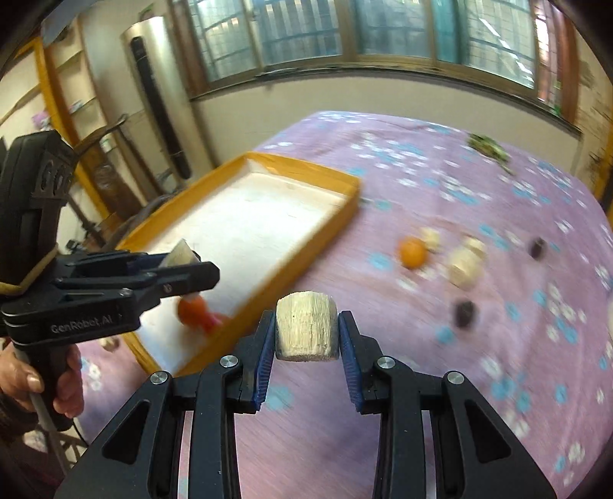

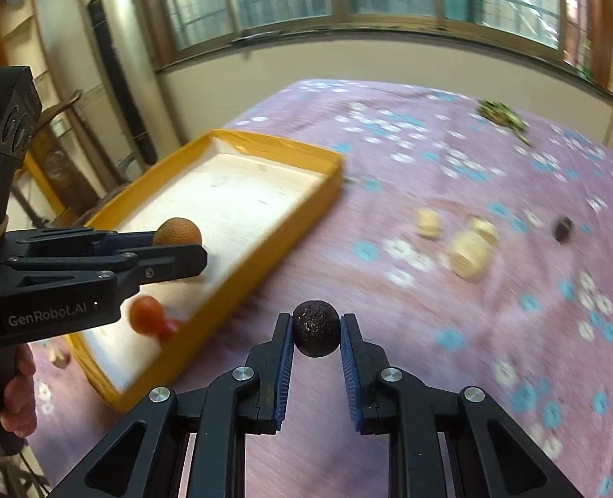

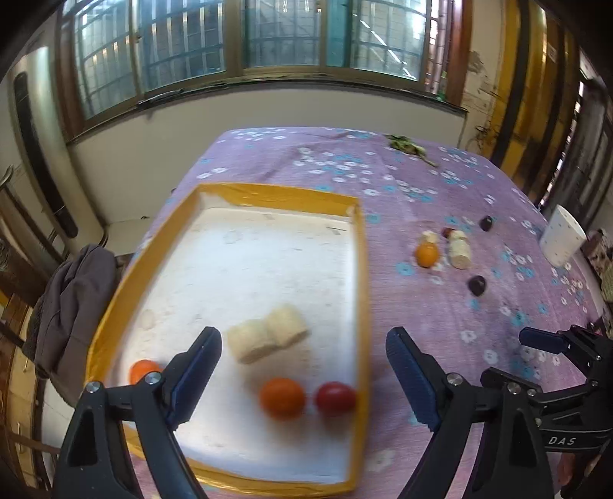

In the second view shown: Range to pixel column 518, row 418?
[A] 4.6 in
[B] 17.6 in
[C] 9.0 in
[A]
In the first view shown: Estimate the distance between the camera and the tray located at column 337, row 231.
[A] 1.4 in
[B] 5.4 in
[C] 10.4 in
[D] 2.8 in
[C]
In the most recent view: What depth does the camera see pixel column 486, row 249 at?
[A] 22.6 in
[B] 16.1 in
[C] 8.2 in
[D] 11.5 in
[D]
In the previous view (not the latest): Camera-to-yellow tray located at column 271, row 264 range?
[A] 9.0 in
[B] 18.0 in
[A]
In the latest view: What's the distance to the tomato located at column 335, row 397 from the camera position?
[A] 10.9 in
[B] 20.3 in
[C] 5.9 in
[C]
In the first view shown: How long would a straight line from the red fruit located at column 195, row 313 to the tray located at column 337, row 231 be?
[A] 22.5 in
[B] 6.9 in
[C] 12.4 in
[B]
